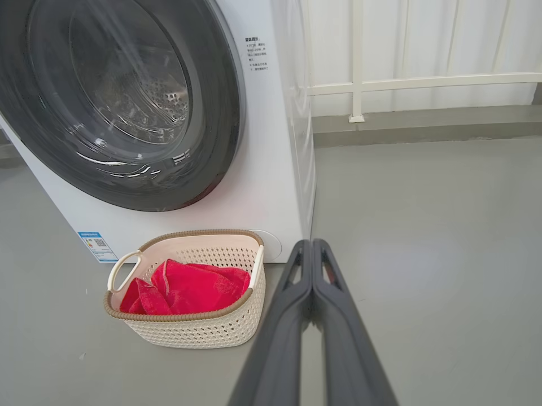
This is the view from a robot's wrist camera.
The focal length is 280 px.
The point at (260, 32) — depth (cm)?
44.2 cm.
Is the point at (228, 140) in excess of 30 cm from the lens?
Yes.
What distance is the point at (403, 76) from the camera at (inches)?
50.1 in.
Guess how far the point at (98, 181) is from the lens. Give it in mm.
624 mm.
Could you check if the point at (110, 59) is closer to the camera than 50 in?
Yes.
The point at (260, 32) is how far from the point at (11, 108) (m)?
0.494 m.
